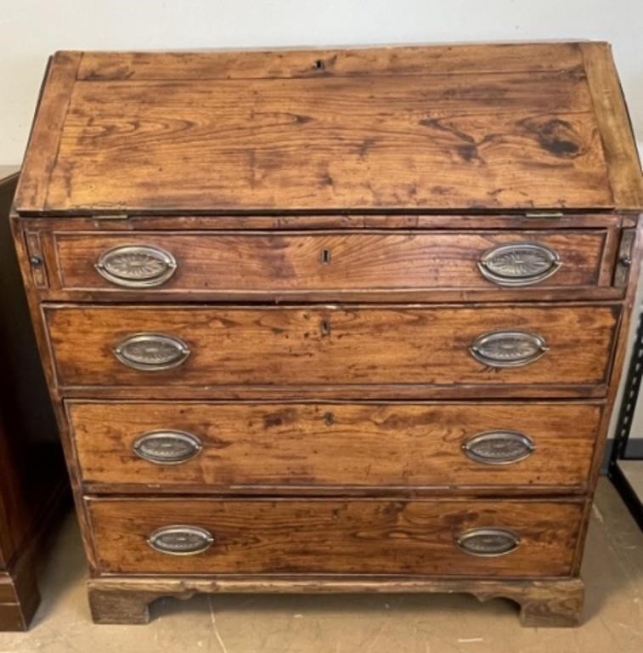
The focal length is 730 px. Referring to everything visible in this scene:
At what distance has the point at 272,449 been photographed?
1.46 m

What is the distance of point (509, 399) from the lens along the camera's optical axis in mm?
1401

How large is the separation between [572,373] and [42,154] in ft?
3.46

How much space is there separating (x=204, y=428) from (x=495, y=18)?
1135mm

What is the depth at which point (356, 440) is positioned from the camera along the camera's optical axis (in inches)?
57.1

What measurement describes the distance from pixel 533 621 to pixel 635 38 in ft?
4.46

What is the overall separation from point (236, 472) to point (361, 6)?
108 cm

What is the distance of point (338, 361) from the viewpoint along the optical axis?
137 centimetres

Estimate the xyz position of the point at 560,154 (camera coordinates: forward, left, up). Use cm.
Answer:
(130, -43, 31)

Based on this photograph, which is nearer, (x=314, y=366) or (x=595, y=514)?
(x=314, y=366)

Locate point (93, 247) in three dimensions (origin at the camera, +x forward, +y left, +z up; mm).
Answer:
(1282, 402, 140)

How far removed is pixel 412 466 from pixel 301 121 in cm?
71

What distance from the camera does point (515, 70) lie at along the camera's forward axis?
4.63ft

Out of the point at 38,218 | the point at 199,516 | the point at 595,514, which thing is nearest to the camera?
the point at 38,218

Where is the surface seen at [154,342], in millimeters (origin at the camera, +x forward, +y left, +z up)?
(1353, 311, -29)

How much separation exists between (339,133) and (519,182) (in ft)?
1.11

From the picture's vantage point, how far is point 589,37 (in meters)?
1.70

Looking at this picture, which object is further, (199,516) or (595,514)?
(595,514)

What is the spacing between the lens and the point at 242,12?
5.51 ft

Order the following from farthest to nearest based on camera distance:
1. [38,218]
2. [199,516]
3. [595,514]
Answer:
1. [595,514]
2. [199,516]
3. [38,218]

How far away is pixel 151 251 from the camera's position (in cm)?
128

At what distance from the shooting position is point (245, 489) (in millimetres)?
1510

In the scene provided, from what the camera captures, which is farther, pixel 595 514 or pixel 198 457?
pixel 595 514
